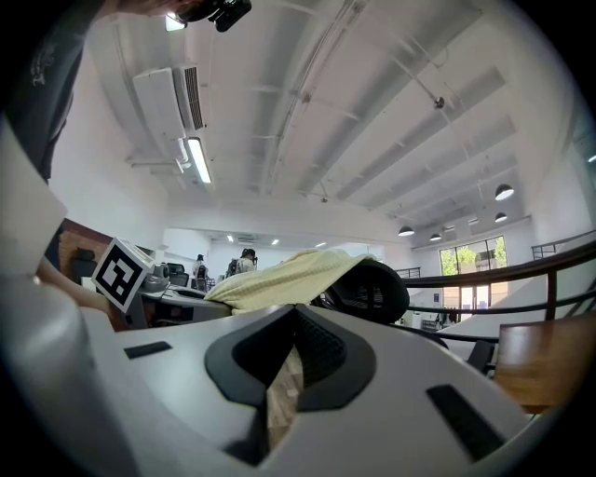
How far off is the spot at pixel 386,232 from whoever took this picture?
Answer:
Along the camera's viewing axis, the spot at pixel 386,232 is 5051 mm out.
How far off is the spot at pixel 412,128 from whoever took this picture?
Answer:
Along the camera's viewing axis, the spot at pixel 412,128 is 1877 mm out.
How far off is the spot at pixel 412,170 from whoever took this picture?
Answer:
Along the camera's viewing axis, the spot at pixel 412,170 is 2868 mm out.
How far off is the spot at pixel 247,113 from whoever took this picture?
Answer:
Along the camera's viewing axis, the spot at pixel 247,113 is 1782 mm out.
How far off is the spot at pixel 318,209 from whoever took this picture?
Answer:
Along the camera's viewing axis, the spot at pixel 318,209 is 4478 mm out.
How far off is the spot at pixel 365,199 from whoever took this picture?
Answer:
Along the camera's viewing axis, the spot at pixel 365,199 is 4452 mm out.
